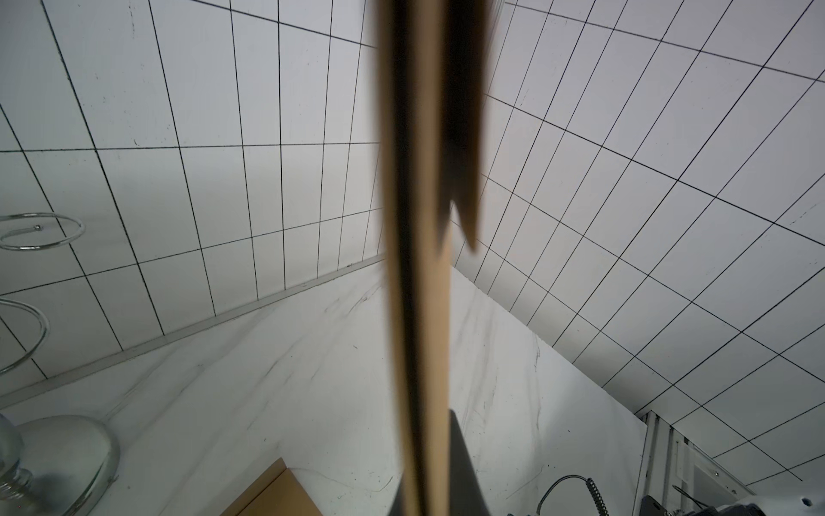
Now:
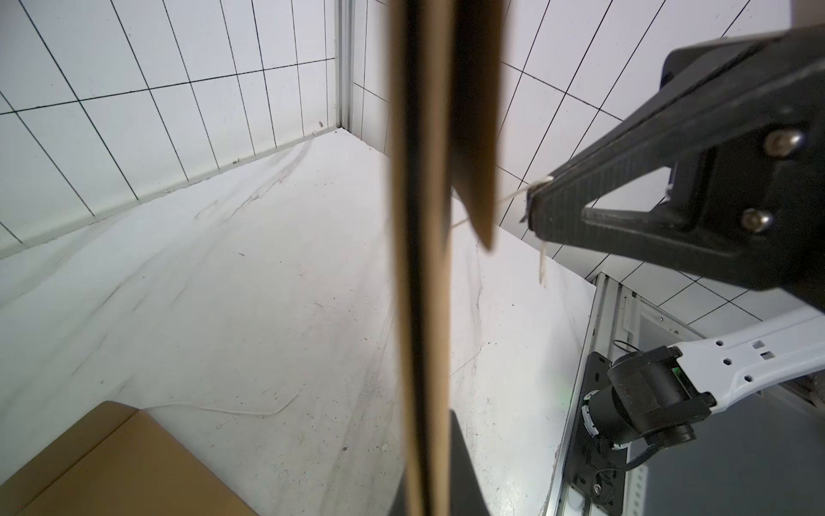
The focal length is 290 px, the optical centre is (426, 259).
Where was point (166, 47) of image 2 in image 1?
[337, 199]
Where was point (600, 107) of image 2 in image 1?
[648, 274]
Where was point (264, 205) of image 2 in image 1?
[370, 306]
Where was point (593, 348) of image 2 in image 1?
[647, 492]
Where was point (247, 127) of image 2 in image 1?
[363, 243]
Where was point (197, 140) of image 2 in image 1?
[332, 251]
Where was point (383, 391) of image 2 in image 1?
hidden
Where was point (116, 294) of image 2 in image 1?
[275, 367]
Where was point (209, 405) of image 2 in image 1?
[333, 476]
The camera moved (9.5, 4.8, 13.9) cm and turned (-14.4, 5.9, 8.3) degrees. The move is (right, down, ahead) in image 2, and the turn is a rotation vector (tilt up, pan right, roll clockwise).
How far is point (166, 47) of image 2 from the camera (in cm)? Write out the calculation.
Match in image 1: (337, 199)
Lens distortion: small, but non-square pixels can throw off triangulation
Depth ≈ 41.5 cm
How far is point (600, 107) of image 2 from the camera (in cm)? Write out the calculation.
Match in image 1: (648, 274)
Lens distortion: small, but non-square pixels can throw off triangulation
Depth ≈ 46.4 cm
